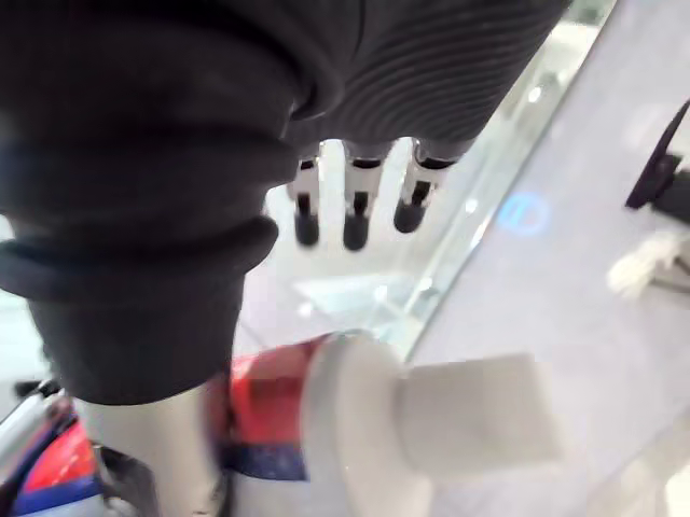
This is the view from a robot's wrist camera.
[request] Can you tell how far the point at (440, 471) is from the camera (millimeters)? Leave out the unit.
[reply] 97
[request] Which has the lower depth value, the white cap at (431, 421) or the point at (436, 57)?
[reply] point at (436, 57)
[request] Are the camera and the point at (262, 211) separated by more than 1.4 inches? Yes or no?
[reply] yes
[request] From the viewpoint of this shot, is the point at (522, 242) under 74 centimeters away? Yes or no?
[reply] yes
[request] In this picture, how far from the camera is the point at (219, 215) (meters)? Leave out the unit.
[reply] 0.058
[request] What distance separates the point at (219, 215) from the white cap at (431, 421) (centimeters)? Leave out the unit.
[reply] 8.7
